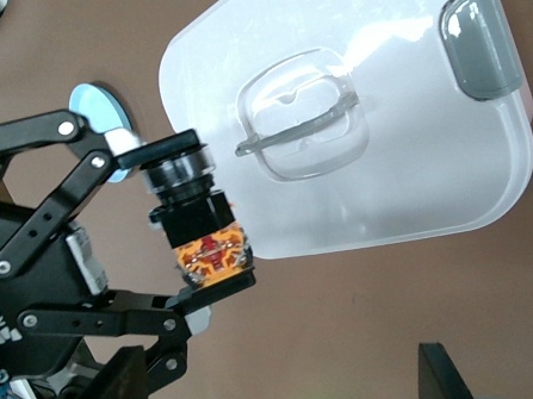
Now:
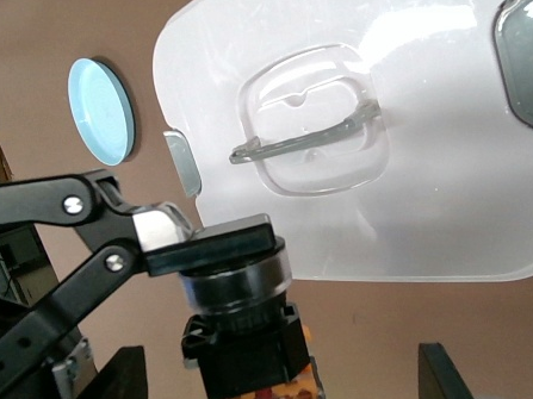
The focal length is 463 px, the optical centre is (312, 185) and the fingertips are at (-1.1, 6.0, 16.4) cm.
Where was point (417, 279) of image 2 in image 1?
[397, 240]
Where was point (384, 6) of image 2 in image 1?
[354, 15]
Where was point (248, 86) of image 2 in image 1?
[246, 90]
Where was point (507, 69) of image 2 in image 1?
[453, 56]
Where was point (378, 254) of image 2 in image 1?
[364, 223]
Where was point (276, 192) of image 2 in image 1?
[275, 179]
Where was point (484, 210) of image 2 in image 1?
[447, 173]
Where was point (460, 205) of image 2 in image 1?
[428, 171]
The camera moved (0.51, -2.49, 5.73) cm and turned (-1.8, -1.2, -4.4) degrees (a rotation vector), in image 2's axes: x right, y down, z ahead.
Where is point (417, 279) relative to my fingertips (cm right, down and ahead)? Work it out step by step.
Same point in image 1: (397, 240)
Lens distortion: small
Without the rotation = (397, 240) rotated by (1.8, 1.2, 4.4) degrees = (403, 232)
Shift in y = 232 - 279 = -47 px
Pixels from centre = 232 - 185 = 47 px
Depth = (focal length * move down - pixels from centre * move ahead) / shift = (463 * (-2.49) - 47 * 5.73) / (-47) = (-1152.87 - 269.31) / (-47) = -1422.18 / (-47) = 30.3 cm
Right of the camera = (x - centre x) * depth / focal length = (417 - 312) * 30.3 / 463 = 6.9 cm
Down from the camera = (y - centre y) * depth / focal length = (279 - 185) * 30.3 / 463 = 6.2 cm
Offset = (right, down, depth) - fingertips = (6.9, 6.2, 30.3) - (-1.1, 6.0, 16.4) = (8.0, 0.2, 13.9) cm
If I closed now, would that point be between the fingertips? no
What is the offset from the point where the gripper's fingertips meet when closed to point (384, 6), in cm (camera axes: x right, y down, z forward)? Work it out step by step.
Same point in image 1: (354, 15)
Lens distortion: small
Without the rotation = (354, 15) rotated by (1.8, 1.2, 4.4) degrees = (378, 2)
Shift in x = 378 - 384 = -6 px, too small to triangulate
Estimated depth ~ 25.5 cm
Right of the camera = (x - centre x) * depth / focal length = (384 - 312) * 25.5 / 463 = 4.0 cm
Down from the camera = (y - centre y) * depth / focal length = (6 - 185) * 25.5 / 463 = -9.9 cm
Offset = (right, down, depth) - fingertips = (4.0, -9.9, 25.5) - (-1.1, 6.0, 16.4) = (5.1, -15.9, 9.1) cm
If I closed now, would that point be between the fingertips? no
